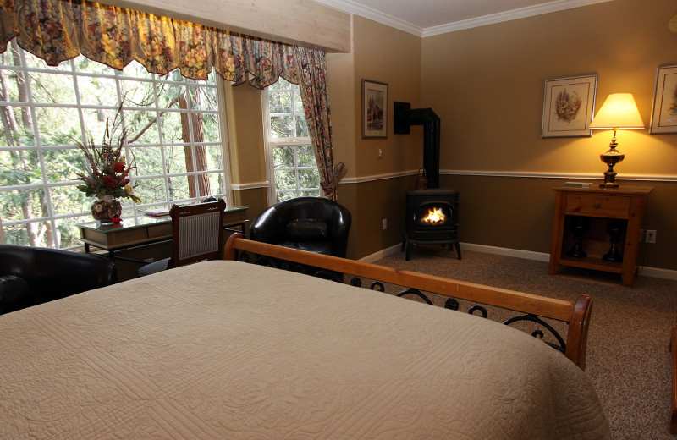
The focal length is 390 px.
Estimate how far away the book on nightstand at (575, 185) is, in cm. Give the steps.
Edge pixels: (563, 184), (592, 185)
Real size ~ 27.6 cm
Apparent size = sqrt((592 - 563)**2 + (185 - 184)**2) = 29 px
Depth = focal length * real size / apparent size = 390 * 27.6 / 29 = 371.2 cm
